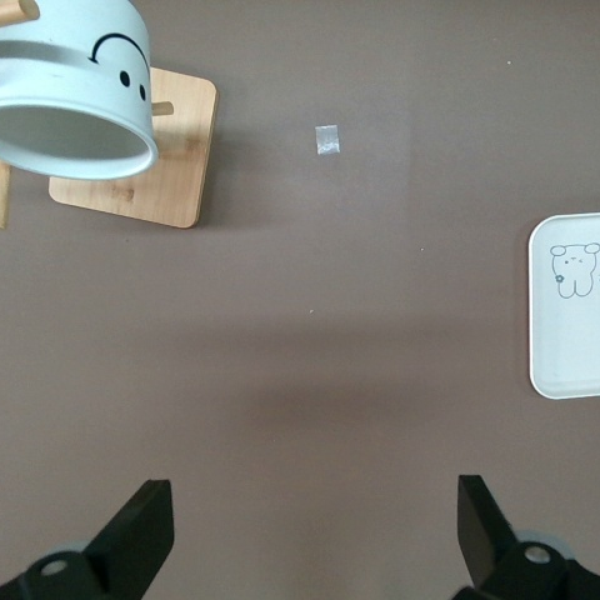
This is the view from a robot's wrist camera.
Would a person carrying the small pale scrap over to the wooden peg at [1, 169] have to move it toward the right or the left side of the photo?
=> Left.
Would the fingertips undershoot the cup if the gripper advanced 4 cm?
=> Yes.
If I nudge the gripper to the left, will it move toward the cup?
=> Yes.
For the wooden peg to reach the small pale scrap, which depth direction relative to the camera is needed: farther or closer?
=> Farther.
